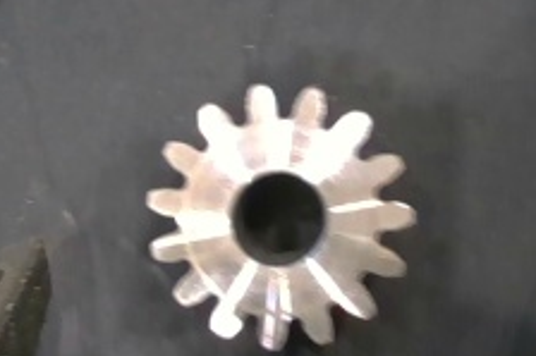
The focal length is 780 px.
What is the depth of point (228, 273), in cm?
12.9
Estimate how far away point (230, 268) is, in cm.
12.8
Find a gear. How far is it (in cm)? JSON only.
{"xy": [266, 211], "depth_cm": 13.4}
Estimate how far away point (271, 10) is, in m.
0.14
